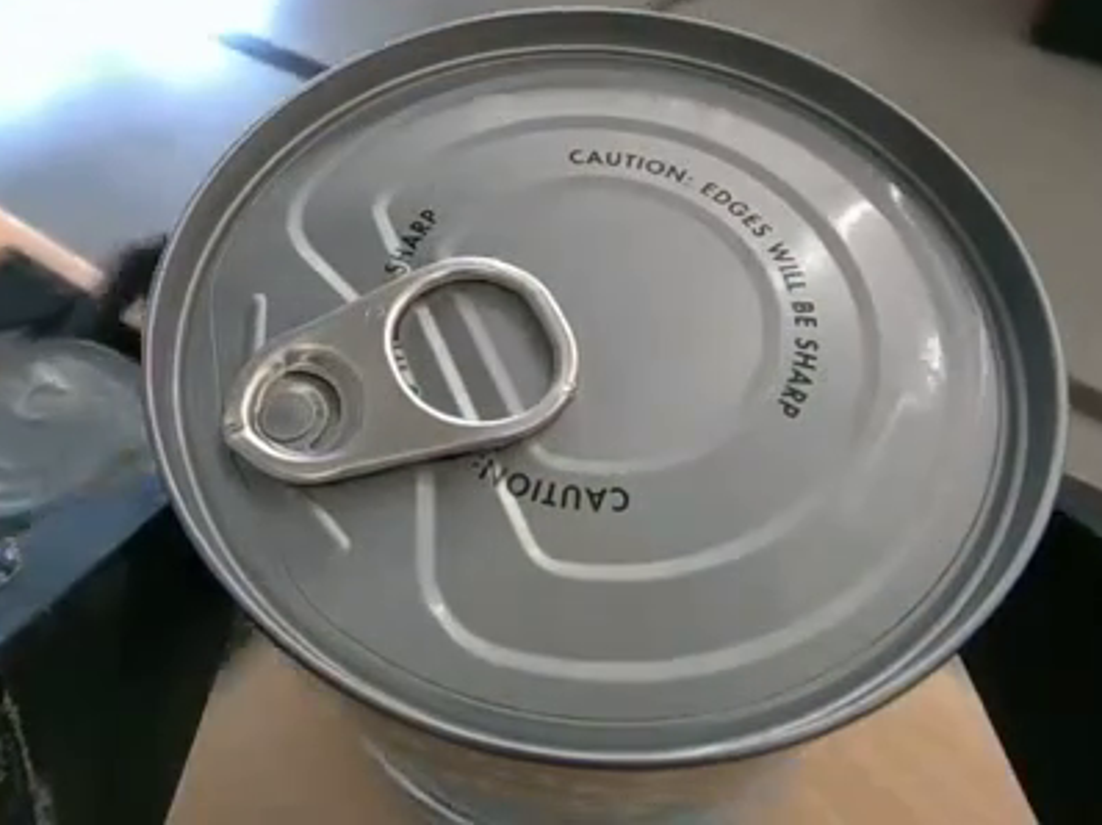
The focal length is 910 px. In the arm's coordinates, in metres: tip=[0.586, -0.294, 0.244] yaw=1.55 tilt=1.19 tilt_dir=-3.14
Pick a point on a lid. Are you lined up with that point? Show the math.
Lid: pixel (643, 591)
Going straight down, the gripper lands at: (600, 475)
Offset right in the picture ≈ 0.003 m
Offset up in the picture ≈ -0.026 m
Picture right, in the arm's axes = (cos(yaw), sin(yaw)) = (cos(1.55), sin(1.55)) = (0.021, 1.000)
Picture up, in the arm's axes = (-sin(yaw), cos(yaw)) = (-1.000, 0.021)
Move = offset right × picture right + offset up × picture up = 0.003 × (0.021, 1.000) + (-0.026) × (-1.000, 0.021) = (0.026, 0.002) m
New position = tip + move = (0.586, -0.294) + (0.026, 0.002) = (0.612, -0.292) m
Length of the move = √(0.026² + 0.002²) = 0.026 m
Lined up (within 0.02 m)? 0.026 ≥ 0.02, so no
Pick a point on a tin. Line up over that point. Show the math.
Tin: pixel (34, 433)
Going straight down, the gripper lands at: (600, 475)
Offset right in the picture ≈ -0.224 m
Offset up in the picture ≈ 0.177 m
Picture right, in the arm's axes = (cos(yaw), sin(yaw)) = (cos(1.55), sin(1.55)) = (0.021, 1.000)
Picture up, in the arm's axes = (-sin(yaw), cos(yaw)) = (-1.000, 0.021)
Move = offset right × picture right + offset up × picture up = -0.224 × (0.021, 1.000) + 0.177 × (-1.000, 0.021) = (-0.182, -0.220) m
New position = tip + move = (0.586, -0.294) + (-0.182, -0.220) = (0.404, -0.514) m
Length of the move = √((-0.182)² + (-0.220)²) = 0.286 m
Already lined up (within 0.02 m)? 0.286 ≥ 0.02, so no
